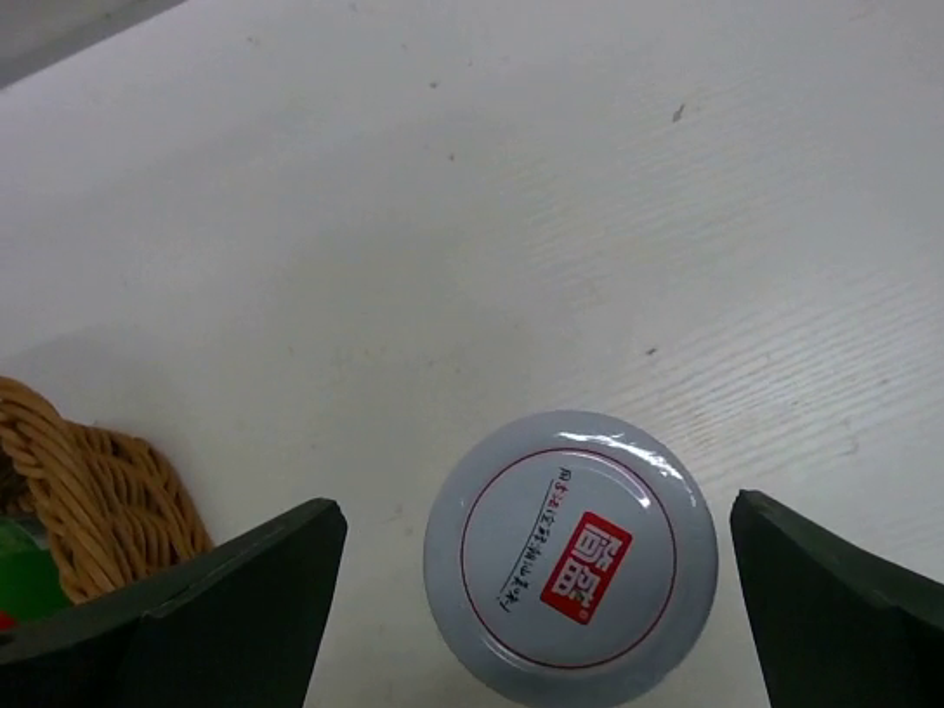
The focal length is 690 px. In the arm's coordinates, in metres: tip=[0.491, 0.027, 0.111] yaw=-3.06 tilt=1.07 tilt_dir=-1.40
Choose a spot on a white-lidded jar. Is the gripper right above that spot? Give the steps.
White-lidded jar: at (573, 542)
Going straight down, the gripper lands at: (535, 511)
Error right in the picture ≈ 0.009 m
Error up in the picture ≈ -0.007 m
Picture right, in the arm's axes = (cos(yaw), sin(yaw)) = (cos(-3.06), sin(-3.06)) = (-0.997, -0.082)
Picture up, in the arm's axes = (-sin(yaw), cos(yaw)) = (0.082, -0.997)
Move = error right × picture right + error up × picture up = 0.009 × (-0.997, -0.082) + (-0.007) × (0.082, -0.997) = (-0.010, 0.006) m
Goal = tip + move = (0.491, 0.027) + (-0.010, 0.006) = (0.481, 0.033) m
Distance to move = √((-0.010)² + 0.006²) = 0.012 m
Lined up (within 0.02 m)? 0.012 < 0.02, so yes
